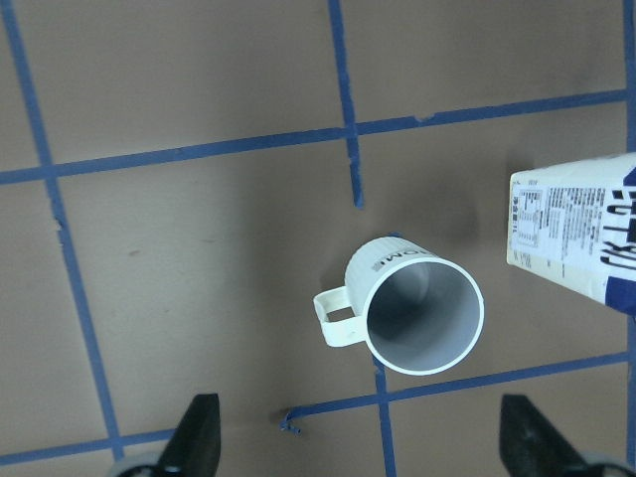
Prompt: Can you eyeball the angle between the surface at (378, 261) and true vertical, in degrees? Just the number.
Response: 1

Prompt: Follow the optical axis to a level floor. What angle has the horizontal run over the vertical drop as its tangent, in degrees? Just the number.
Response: 10

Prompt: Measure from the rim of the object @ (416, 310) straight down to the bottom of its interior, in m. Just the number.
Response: 0.093

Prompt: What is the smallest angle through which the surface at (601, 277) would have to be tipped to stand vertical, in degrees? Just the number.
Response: 3

